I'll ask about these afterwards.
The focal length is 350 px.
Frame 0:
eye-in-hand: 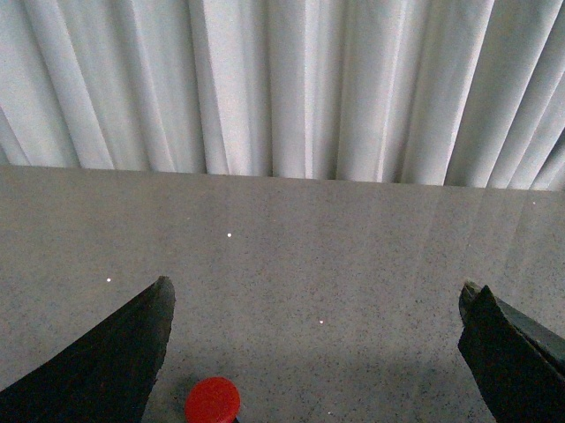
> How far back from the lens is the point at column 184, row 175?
721 mm
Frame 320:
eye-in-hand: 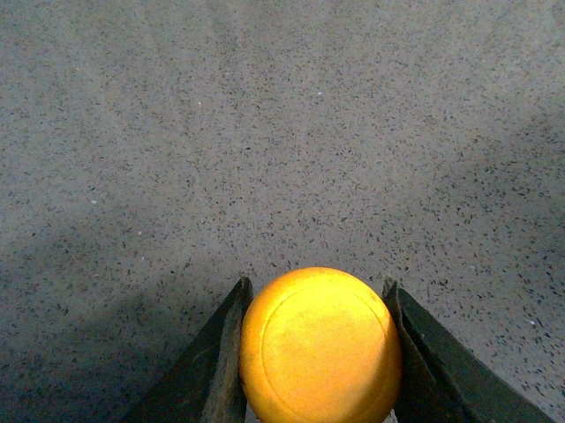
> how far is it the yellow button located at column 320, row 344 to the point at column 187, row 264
119 mm
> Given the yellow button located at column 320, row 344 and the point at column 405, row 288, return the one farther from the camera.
the point at column 405, row 288
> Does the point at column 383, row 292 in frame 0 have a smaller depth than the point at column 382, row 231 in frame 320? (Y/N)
N
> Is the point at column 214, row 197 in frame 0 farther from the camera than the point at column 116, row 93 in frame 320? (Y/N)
Y
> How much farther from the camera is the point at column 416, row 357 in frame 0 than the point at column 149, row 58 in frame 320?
73 mm
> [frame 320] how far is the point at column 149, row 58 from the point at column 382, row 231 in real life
228 mm
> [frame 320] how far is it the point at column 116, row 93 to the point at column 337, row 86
163 mm
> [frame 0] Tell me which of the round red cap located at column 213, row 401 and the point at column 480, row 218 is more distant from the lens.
the point at column 480, row 218
